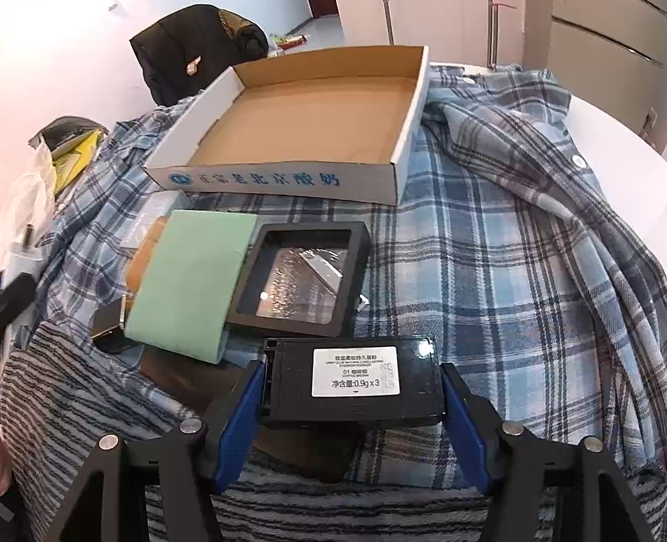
Operator: Identify the one closer to the camera: the surface at column 212, row 116 or the surface at column 216, row 59.
Robot: The surface at column 212, row 116 is nearer.
Operator: distance the surface at column 216, row 59 and the surface at column 436, row 173
Use inches.
Robot: Just about 56.1 inches.
Operator: From where this photo was taken, how far away is the surface at column 436, row 173 in inches?
Robot: 7.9 inches or so.
Operator: What distance is the surface at column 561, row 72 from the camera at in inches?
Robot: 27.8 inches or so.
Operator: What distance separates the surface at column 142, row 329 from the camera in inches?
Robot: That's 6.2 inches.
Operator: The surface at column 551, row 483 vs the surface at column 401, row 202, which is nearer the lens?
Robot: I'd say the surface at column 551, row 483.
